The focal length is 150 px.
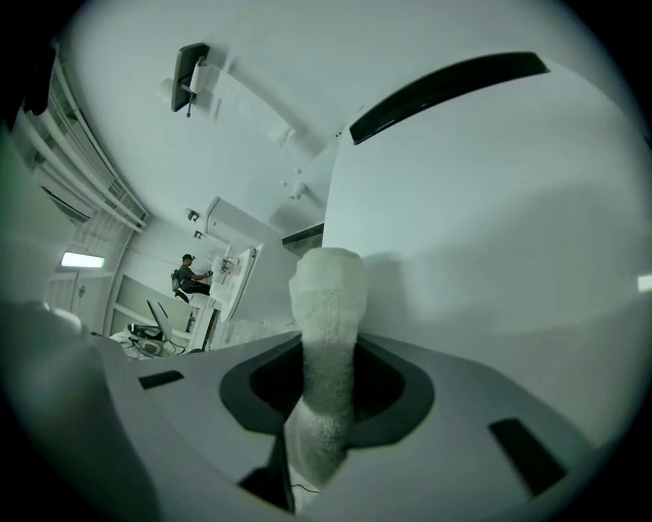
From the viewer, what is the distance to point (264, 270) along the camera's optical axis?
0.792 m

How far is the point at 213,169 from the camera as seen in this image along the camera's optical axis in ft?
2.542

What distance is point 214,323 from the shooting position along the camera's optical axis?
11.113 feet

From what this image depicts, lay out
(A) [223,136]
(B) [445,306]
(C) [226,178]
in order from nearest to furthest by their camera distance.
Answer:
(B) [445,306] → (A) [223,136] → (C) [226,178]

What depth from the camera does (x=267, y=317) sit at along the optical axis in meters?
0.839

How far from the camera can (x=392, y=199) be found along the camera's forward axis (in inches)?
5.26

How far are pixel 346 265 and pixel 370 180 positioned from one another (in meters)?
0.118

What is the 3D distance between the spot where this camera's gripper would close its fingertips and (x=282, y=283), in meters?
0.814

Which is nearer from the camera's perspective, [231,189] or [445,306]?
[445,306]

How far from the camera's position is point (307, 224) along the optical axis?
1140 mm

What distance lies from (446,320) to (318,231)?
1136 mm

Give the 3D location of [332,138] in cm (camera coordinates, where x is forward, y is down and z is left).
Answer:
(47.8, -43.7, -1.8)

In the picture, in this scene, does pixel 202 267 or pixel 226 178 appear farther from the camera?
pixel 202 267

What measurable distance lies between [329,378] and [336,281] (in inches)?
2.39

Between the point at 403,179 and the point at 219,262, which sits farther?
the point at 219,262

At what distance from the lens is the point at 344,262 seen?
99 millimetres

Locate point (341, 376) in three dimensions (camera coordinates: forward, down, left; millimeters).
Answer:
(82, 73, -9)

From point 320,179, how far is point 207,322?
4.610 meters

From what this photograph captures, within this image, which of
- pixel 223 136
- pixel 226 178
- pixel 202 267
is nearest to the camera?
pixel 223 136

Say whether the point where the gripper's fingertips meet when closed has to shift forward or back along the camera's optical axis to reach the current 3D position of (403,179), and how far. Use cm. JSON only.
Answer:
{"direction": "forward", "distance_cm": 2.2}

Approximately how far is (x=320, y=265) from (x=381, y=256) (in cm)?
5.9

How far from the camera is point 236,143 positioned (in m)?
0.570

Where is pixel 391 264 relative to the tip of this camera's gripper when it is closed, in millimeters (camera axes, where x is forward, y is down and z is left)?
(13, -48, -59)

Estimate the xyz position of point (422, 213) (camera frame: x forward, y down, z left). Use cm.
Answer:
(10.9, -3.6, -7.5)

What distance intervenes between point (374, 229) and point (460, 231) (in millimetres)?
74

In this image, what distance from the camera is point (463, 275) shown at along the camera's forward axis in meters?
0.077

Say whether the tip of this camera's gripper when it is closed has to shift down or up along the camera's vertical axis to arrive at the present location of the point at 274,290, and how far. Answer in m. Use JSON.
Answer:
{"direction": "down", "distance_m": 0.125}
